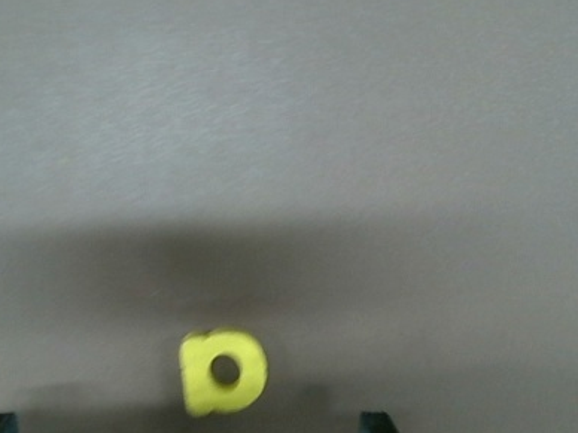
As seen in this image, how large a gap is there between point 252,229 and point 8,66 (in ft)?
0.290

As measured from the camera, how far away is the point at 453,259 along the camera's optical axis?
189 mm

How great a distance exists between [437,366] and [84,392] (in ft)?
0.366

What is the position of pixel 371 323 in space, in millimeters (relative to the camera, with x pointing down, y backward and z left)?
(34, -186, -26)

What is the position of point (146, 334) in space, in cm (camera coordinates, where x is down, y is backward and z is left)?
(3.6, -17.5, 4.4)

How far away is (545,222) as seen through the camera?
194 mm

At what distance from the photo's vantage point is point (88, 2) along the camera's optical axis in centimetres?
16.6

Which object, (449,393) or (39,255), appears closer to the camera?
(39,255)

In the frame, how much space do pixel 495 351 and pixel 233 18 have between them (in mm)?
134

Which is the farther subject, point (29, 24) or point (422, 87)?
point (422, 87)

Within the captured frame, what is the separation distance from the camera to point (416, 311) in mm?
188

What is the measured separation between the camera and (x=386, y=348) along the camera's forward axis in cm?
18.8

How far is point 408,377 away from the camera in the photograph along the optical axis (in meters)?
0.189

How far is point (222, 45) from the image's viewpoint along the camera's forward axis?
0.173 meters

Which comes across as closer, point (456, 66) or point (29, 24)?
point (29, 24)

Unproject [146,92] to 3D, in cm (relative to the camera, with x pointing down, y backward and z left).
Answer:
(-3.7, -17.0, 4.3)

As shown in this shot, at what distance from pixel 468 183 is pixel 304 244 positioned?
55 millimetres

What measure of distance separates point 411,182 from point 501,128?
33 mm

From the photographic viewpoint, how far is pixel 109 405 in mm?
174

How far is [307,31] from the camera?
177 mm

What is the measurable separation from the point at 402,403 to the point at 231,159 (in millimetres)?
95
